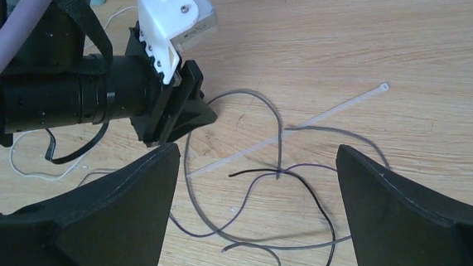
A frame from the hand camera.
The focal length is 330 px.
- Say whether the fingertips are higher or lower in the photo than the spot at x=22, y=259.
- Higher.
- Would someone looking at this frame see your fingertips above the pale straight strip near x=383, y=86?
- Nope.
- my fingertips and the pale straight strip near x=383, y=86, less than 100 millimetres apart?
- Nope.
